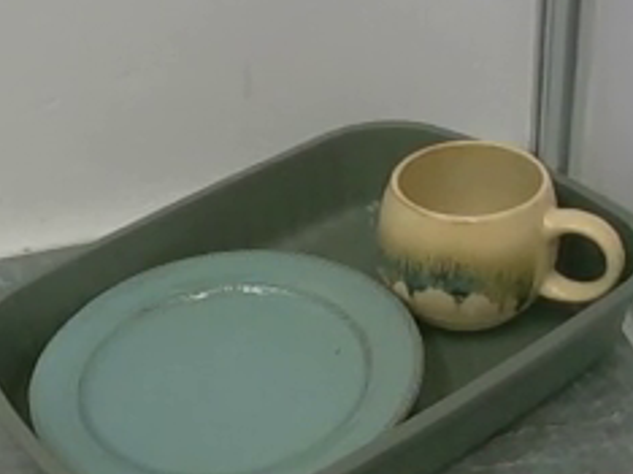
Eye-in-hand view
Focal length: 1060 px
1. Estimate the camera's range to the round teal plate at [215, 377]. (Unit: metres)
0.602 metres
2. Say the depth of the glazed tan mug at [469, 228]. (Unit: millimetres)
561 millimetres
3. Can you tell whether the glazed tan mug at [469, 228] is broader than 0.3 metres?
no
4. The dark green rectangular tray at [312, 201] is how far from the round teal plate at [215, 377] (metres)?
0.181 metres
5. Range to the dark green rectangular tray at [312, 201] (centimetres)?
71.7 centimetres
